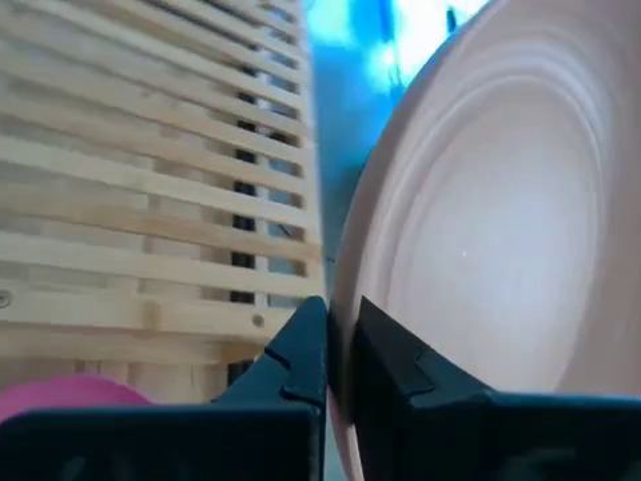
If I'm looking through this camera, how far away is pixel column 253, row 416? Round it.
Pixel column 253, row 416 is at a depth of 3 cm.
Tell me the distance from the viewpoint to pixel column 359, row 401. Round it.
The z-distance from the camera to pixel column 359, row 401 is 8 cm.
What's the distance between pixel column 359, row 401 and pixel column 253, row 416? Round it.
Pixel column 253, row 416 lies at a distance from pixel column 359, row 401 of about 5 cm.
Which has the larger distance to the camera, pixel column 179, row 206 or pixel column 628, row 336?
Of pixel column 179, row 206 and pixel column 628, row 336, the camera is farther from pixel column 179, row 206.
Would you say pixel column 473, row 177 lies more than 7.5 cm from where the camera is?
yes
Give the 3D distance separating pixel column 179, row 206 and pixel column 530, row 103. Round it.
The distance from pixel column 179, row 206 to pixel column 530, row 103 is 20 cm.
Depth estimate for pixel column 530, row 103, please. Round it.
Pixel column 530, row 103 lies at roughly 15 cm from the camera.
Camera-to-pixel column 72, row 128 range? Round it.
The distance between the camera and pixel column 72, row 128 comes out to 24 cm.
